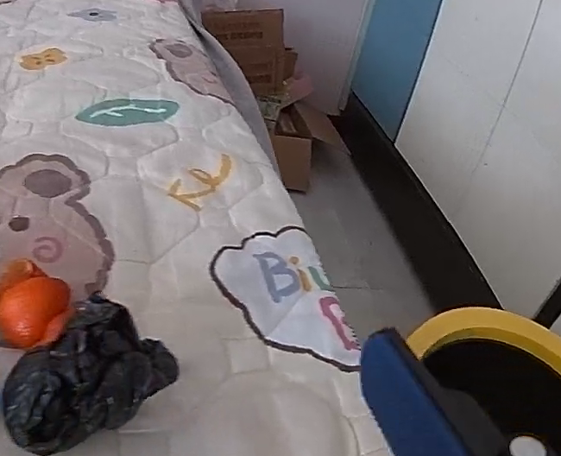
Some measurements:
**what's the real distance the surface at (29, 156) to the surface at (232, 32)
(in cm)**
107.6

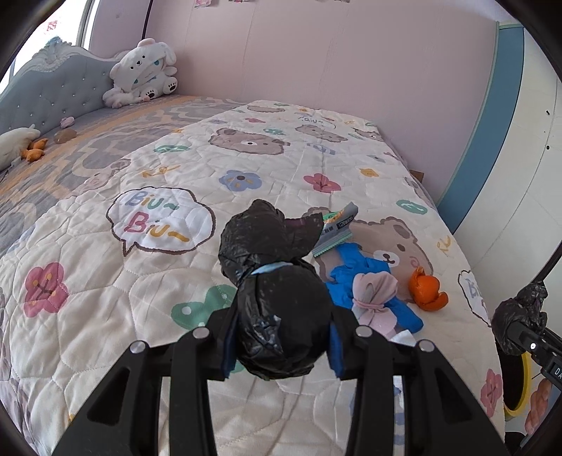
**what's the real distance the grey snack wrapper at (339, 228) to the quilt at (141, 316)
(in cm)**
24.7

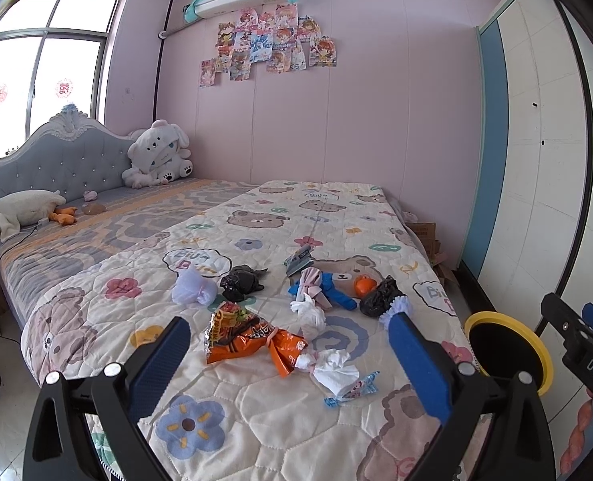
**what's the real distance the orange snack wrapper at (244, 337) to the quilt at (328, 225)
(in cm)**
69.4

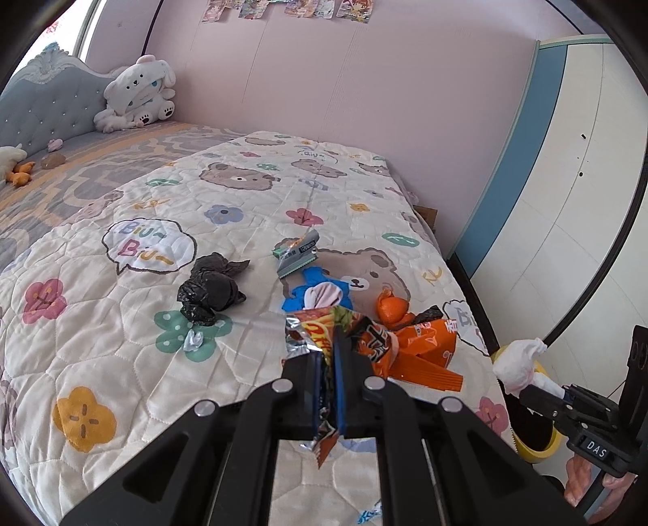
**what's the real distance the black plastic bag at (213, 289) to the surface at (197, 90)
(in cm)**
194.0

